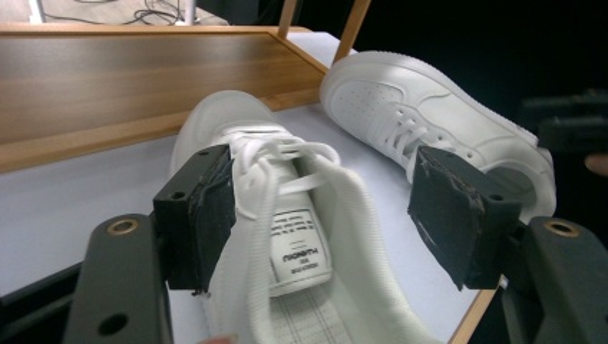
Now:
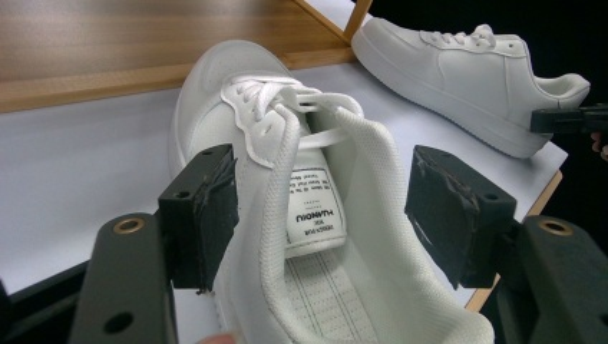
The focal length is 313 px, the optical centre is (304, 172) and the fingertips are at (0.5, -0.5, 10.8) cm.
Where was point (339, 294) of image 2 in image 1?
[327, 328]
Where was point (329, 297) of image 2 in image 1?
[318, 331]
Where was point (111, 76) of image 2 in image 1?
[112, 129]
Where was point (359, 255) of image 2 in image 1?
[345, 289]
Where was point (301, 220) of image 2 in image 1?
[288, 259]
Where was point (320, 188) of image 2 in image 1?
[305, 228]
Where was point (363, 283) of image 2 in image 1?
[349, 315]
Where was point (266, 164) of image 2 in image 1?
[250, 215]
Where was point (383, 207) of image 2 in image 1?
[360, 245]
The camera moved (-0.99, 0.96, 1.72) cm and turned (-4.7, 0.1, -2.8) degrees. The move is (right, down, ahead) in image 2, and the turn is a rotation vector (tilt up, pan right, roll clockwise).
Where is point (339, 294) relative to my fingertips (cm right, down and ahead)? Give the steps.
Same point in image 1: (327, 328)
Lens distortion: small
Corrected for the turn = (327, 328) rotated by (4.7, -0.1, 2.8) degrees = (319, 298)
Parallax in x = 319 - 339 = -20 px
Pixels from centre = 319 - 304 = 15 px
Depth = (focal length * move right - pixels from centre * move ahead) / parallax = (313 * (-0.99) - 15 * 1.72) / (-20) = (-309.87 - 25.8) / (-20) = -335.67 / (-20) = 16.8 cm
Right of the camera = (x - centre x) * depth / focal length = (339 - 304) * 16.8 / 313 = 1.9 cm
Down from the camera = (y - centre y) * depth / focal length = (294 - 172) * 16.8 / 313 = 6.5 cm
From the fingertips = (right, down, depth) - fingertips = (1.9, 6.5, 16.8) - (0.5, -0.5, 10.8) = (1.4, 7.0, 6.0) cm
If I closed now, would that point be between the fingertips? no
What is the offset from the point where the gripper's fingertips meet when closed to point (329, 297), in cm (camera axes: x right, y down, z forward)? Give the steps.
Same point in image 1: (318, 331)
Lens distortion: small
Corrected for the turn = (318, 331) rotated by (4.7, -0.1, 2.8) degrees = (310, 300)
Parallax in x = 310 - 329 = -19 px
Pixels from centre = 310 - 304 = 6 px
Depth = (focal length * move right - pixels from centre * move ahead) / parallax = (313 * (-0.99) - 6 * 1.72) / (-19) = (-309.87 - 10.32) / (-19) = -320.19 / (-19) = 16.9 cm
Right of the camera = (x - centre x) * depth / focal length = (329 - 304) * 16.9 / 313 = 1.3 cm
Down from the camera = (y - centre y) * depth / focal length = (297 - 172) * 16.9 / 313 = 6.7 cm
From the fingertips = (right, down, depth) - fingertips = (1.3, 6.7, 16.9) - (0.5, -0.5, 10.8) = (0.8, 7.2, 6.1) cm
If I closed now, would that point be between the fingertips? no
